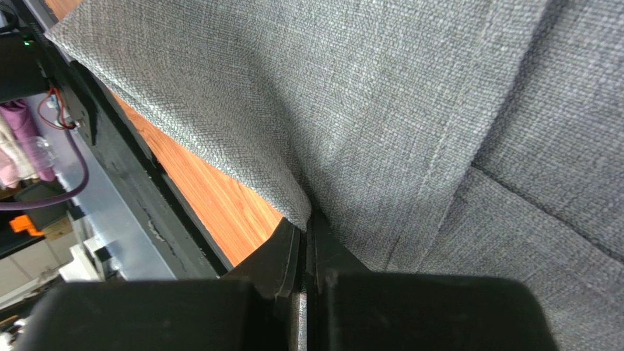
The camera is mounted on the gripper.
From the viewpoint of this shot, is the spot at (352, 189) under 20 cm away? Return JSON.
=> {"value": true}
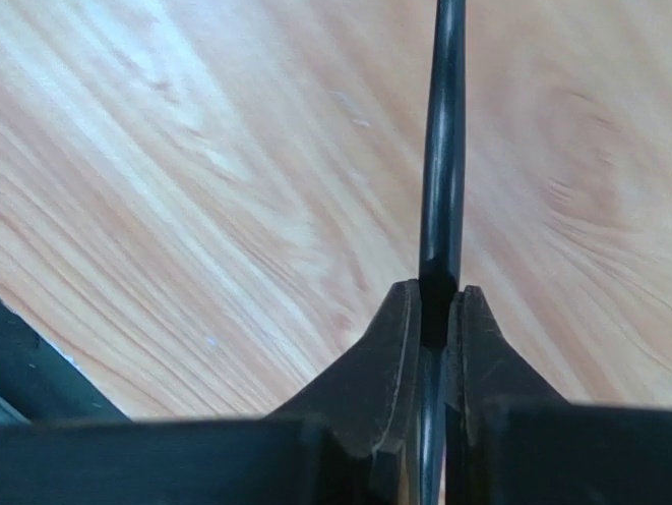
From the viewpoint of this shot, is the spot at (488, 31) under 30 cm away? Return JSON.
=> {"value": true}
